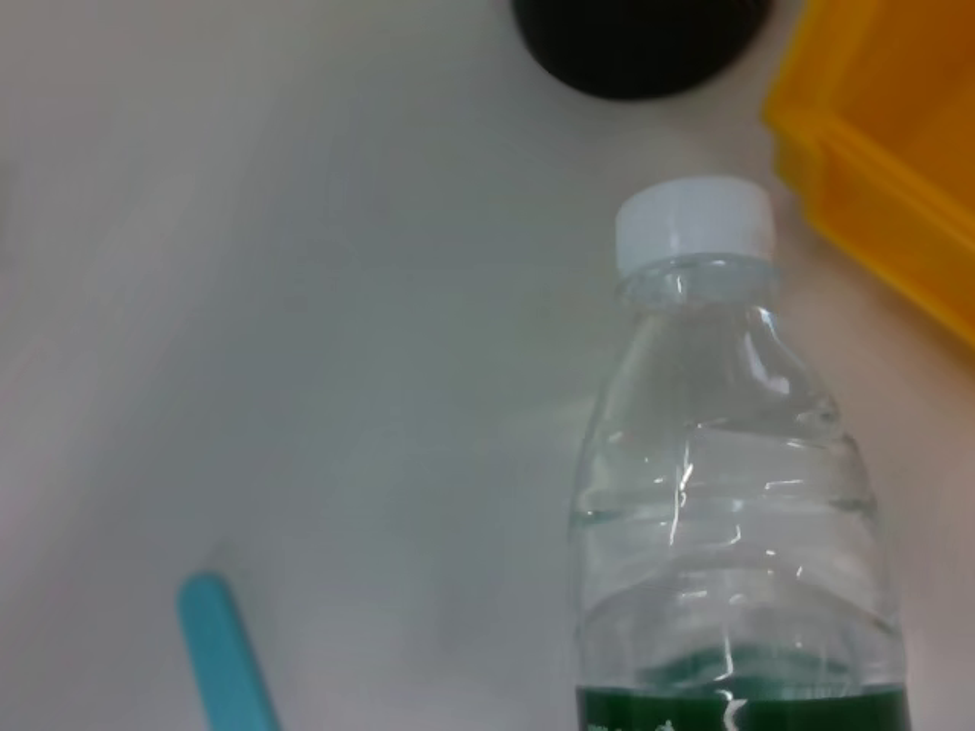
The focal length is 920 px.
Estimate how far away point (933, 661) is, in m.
0.22
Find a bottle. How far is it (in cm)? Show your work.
Position in the image: (614, 49)
Edge pixels: (529, 49), (742, 49)
Span in pixels = 742 - 529 = 213 px
Real span ≈ 6.2 cm
Distance from the camera = focal length × real span / span in pixels = 920 × 6.2 / 213 = 26.8 cm
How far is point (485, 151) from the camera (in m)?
0.28
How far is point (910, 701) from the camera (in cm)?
21.7
